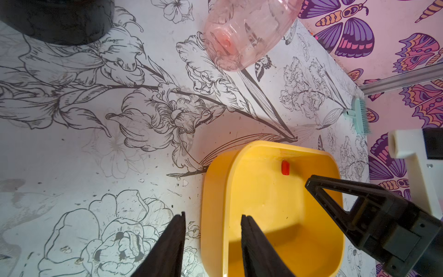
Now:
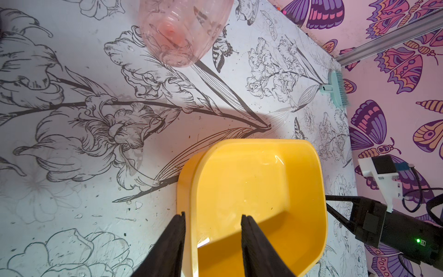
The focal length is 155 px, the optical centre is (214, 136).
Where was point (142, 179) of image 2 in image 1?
[191, 161]
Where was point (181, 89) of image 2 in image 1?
[227, 90]
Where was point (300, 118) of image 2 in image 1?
[323, 137]
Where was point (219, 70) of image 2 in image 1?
[258, 80]
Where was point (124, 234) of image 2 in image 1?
[172, 206]
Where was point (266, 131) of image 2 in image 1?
[293, 142]
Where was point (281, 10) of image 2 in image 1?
[313, 35]
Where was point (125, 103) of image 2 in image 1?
[185, 94]
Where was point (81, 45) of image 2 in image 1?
[161, 41]
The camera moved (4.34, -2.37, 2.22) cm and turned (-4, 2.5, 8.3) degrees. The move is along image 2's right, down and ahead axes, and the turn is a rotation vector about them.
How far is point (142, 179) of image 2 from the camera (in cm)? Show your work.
In image 1: (191, 161)
Lens distortion: small
With the camera's turn undone = (191, 161) rotated by (4, -2.5, -8.3) degrees = (187, 154)
Parallax in x = 187 - 142 = 45 px
Pixels from centre = 187 - 214 = -27 px
Depth = (focal length * move right - pixels from centre * move ahead) / parallax = (155 * 4.34 - (-27) * 2.22) / 45 = (672.7 - (-59.94)) / 45 = 732.64 / 45 = 16.3 cm
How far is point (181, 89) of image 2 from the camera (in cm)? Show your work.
In image 1: (227, 90)
Lens distortion: small
With the camera's turn undone = (227, 90) rotated by (4, -2.5, -8.3) degrees = (213, 77)
Parallax in x = 213 - 181 = 32 px
Pixels from centre = 213 - 214 = -1 px
Depth = (focal length * move right - pixels from centre * move ahead) / parallax = (155 * 4.34 - (-1) * 2.22) / 32 = (672.7 - (-2.22)) / 32 = 674.92 / 32 = 21.1 cm
